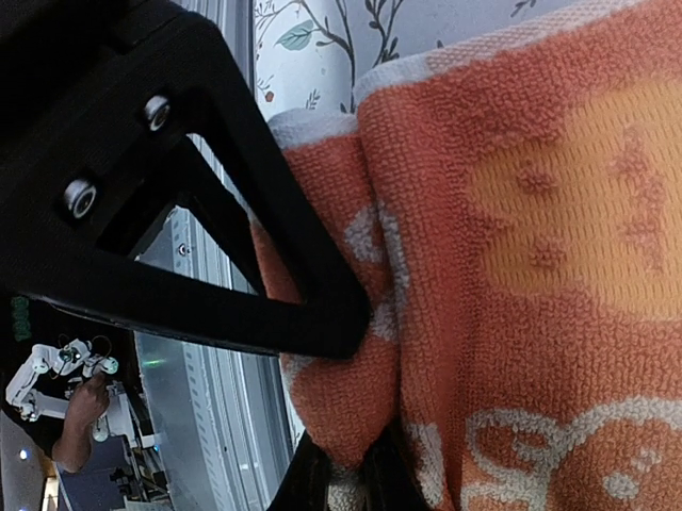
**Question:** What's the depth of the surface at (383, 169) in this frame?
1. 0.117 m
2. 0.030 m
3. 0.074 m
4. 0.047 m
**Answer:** 3.

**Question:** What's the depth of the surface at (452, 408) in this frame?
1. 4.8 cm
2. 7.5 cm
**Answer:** 2.

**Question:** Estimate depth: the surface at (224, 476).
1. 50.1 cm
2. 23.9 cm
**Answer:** 2.

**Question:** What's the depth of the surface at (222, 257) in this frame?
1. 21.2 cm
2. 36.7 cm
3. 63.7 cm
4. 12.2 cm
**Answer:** 1.

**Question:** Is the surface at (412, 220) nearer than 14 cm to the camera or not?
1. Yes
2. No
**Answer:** 1.

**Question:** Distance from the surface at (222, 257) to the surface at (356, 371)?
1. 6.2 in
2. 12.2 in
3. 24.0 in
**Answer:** 1.

